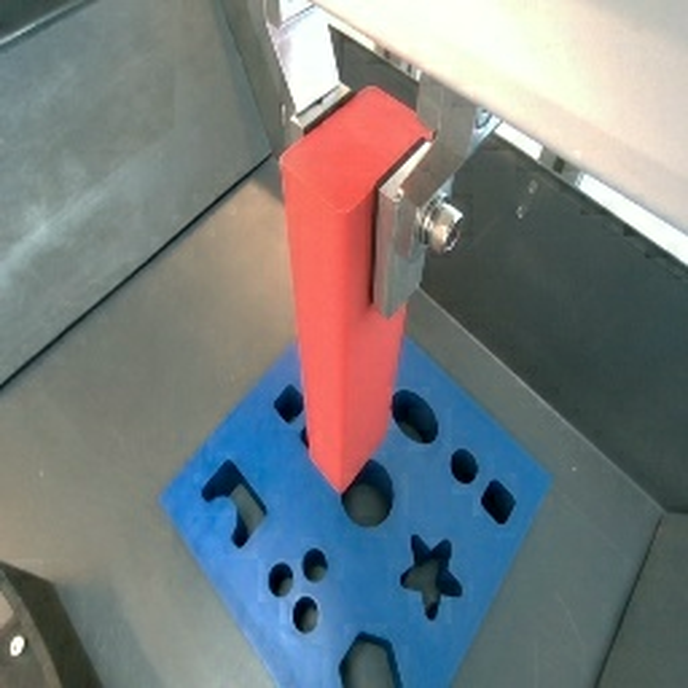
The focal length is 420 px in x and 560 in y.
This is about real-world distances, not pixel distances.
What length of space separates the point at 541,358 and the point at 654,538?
14.8 cm

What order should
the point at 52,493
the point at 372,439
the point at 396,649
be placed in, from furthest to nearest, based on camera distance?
the point at 52,493 → the point at 396,649 → the point at 372,439

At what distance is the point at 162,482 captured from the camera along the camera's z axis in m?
0.39

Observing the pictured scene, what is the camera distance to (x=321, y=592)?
307 mm

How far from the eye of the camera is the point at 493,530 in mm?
325

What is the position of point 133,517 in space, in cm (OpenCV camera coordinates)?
(-18.5, 11.8, 37.9)

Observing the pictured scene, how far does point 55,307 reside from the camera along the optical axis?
17.67 inches

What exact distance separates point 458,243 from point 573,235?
0.11 m

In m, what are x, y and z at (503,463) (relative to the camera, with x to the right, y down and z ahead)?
(0.139, 0.075, 0.347)

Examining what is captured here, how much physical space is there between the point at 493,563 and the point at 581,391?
16.7cm

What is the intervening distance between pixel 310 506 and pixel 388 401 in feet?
0.51

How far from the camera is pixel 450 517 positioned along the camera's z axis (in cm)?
32.9

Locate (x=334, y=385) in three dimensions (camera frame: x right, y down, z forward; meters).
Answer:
(-0.001, 0.012, 0.160)

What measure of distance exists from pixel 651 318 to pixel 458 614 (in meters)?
0.23

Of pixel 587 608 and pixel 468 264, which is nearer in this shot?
pixel 587 608

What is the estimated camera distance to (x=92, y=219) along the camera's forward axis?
18.03 inches

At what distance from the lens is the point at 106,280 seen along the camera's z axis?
475mm

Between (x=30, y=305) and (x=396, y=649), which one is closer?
(x=396, y=649)

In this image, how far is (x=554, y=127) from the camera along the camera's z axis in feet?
0.22

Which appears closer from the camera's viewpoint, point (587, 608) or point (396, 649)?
point (396, 649)

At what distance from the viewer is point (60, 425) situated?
414mm

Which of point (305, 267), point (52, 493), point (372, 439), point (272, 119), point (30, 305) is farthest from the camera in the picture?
point (272, 119)

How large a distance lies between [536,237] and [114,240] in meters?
0.44
